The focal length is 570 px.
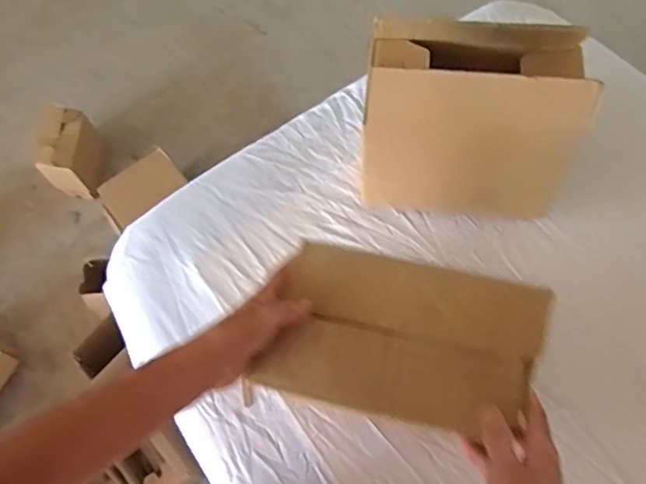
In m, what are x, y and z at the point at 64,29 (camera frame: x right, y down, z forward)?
(-0.825, -0.679, 1.833)

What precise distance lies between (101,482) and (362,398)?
0.836 m

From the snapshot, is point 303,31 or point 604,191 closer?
point 604,191

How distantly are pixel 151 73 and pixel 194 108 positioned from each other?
0.184m

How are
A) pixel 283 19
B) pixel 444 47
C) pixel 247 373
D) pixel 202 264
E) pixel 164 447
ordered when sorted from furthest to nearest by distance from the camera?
pixel 283 19 > pixel 164 447 > pixel 202 264 > pixel 444 47 > pixel 247 373

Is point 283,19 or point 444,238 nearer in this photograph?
point 444,238

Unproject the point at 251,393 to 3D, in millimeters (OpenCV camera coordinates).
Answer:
(-83, 175, 664)

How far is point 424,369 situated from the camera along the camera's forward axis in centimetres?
48.2

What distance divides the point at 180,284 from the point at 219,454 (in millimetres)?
220

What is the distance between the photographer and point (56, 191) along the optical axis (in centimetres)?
151.4

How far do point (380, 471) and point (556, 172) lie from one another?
0.377 metres

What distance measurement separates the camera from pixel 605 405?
2.047 feet

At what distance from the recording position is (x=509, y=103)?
22.32 inches

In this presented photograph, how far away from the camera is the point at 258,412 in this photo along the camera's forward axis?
2.142 ft

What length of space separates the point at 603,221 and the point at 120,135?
1326 millimetres

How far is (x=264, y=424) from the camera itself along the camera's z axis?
64.4 cm

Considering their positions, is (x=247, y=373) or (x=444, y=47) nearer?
(x=247, y=373)

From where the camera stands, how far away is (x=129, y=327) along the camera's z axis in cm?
73.9

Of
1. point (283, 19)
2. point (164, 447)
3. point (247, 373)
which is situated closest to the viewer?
point (247, 373)

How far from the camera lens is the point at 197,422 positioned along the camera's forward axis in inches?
25.88

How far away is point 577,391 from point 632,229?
0.706ft

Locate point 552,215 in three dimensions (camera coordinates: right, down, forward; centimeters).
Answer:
(28.8, -3.3, 72.3)

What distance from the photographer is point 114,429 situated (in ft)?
1.358
